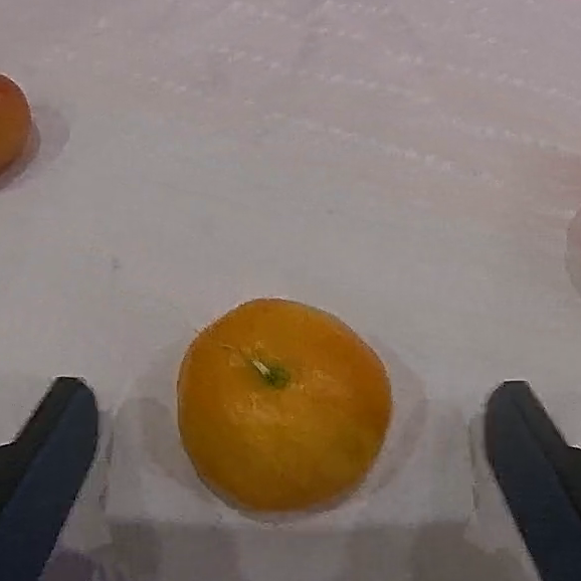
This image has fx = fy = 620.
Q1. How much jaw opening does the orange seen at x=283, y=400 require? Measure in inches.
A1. My estimate is 1.5 inches.

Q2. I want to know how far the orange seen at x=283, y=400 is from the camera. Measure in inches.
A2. Roughly 4.0 inches from the viewpoint.

